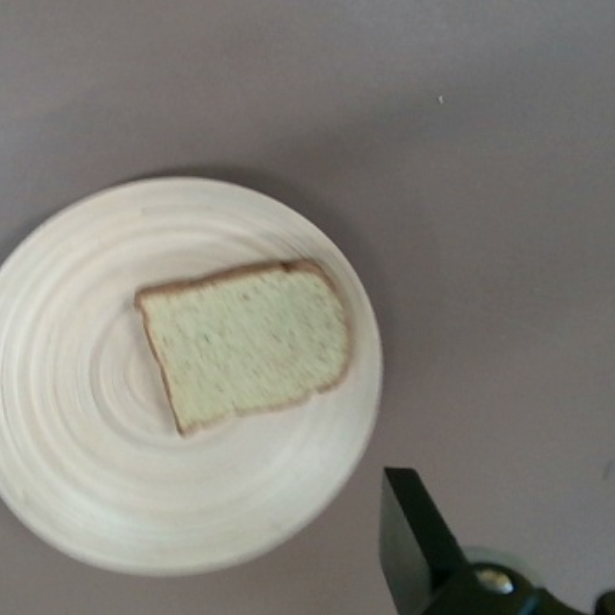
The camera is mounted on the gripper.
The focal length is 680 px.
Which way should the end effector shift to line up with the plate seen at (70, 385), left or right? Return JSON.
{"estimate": "left"}
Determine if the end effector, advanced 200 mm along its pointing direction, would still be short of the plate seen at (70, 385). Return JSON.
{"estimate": true}
